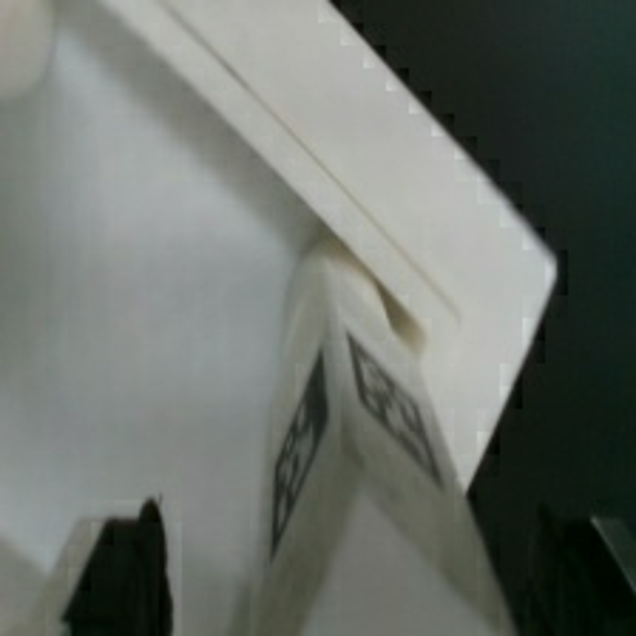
Query: depth from camera for the surface at (69, 106)
Round it. Use a full sentence.
Result: The z-distance from the camera to the surface at (69, 106) is 6 in.
Query: From the surface at (208, 535), how far is the surface at (552, 123)? Round it. Use a full sentence.
Result: Between the surface at (208, 535) and the surface at (552, 123), the distance is 6 in.
Query: From this vantage point, how far off is the surface at (506, 305)? Round it. Use a full sentence.
Result: In this image, the depth of the surface at (506, 305) is roughly 5 in.
Query: How far into the scene is the surface at (157, 63), counting from the camera? Round it. Use a full sentence.
Result: The camera is separated from the surface at (157, 63) by 6 in.
Query: Looking at this photo, would you say the surface at (293, 563) is nearer to the camera than the surface at (208, 535)? (yes/no)
Result: Yes.
Query: How much distance separates the camera from the surface at (376, 185)? Round it. Use a full sentence.
Result: The z-distance from the camera to the surface at (376, 185) is 5 in.
Query: Tell me the distance from the camera to the surface at (552, 123). Round it. Use a full sentence.
Result: The distance between the camera and the surface at (552, 123) comes out to 6 in.
Query: distance the surface at (506, 305) and the surface at (293, 563)
Round it. Use a full sentence.
Result: The segment joining the surface at (506, 305) and the surface at (293, 563) has a length of 3 in.
